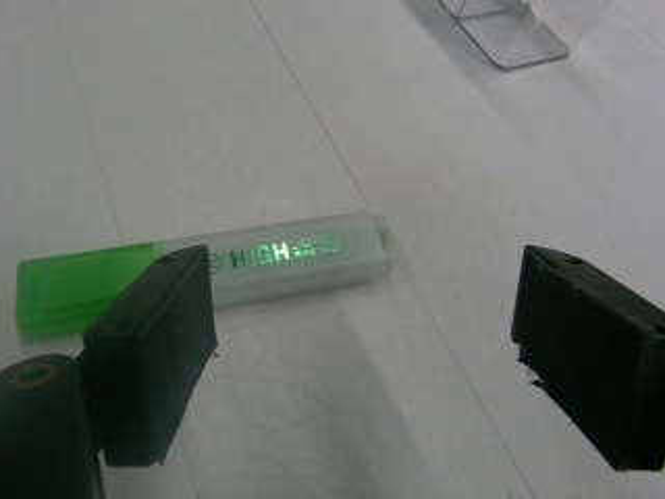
[request] What is the true 3D distance from the highlighter seen at (283, 265) to point (188, 300), in mm?
[reply] 64
[request] Say which is more distant from the camera: point (630, 279) or point (188, 300).
[reply] point (630, 279)
[request] Determine whether point (131, 132) is positioned at a distance of less than 80 mm from the camera. (Y/N)
[reply] N
